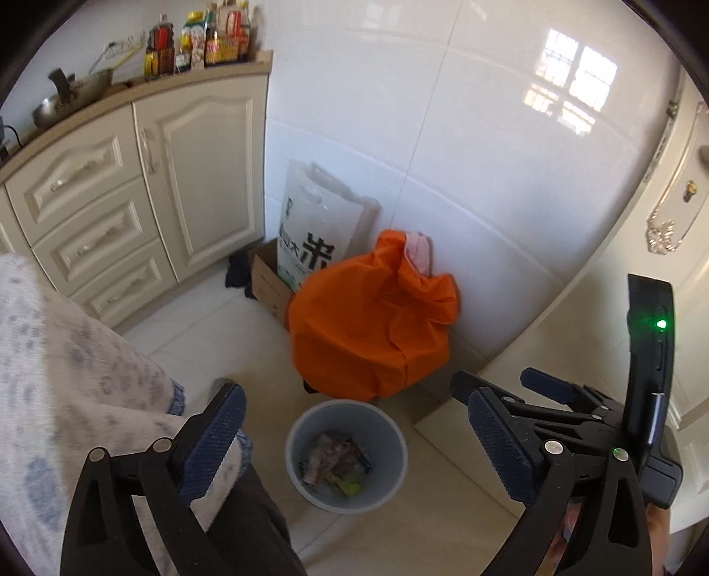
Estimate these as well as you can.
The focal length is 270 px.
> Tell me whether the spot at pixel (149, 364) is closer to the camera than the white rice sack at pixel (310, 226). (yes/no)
Yes
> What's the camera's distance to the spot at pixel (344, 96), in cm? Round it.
Maybe 48 cm.
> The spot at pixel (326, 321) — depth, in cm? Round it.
That's 53 cm.
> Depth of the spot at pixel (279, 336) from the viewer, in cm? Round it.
Close to 91 cm.
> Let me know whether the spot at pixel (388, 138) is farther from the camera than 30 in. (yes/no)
No
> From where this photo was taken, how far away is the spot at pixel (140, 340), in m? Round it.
Looks like 0.77 m.
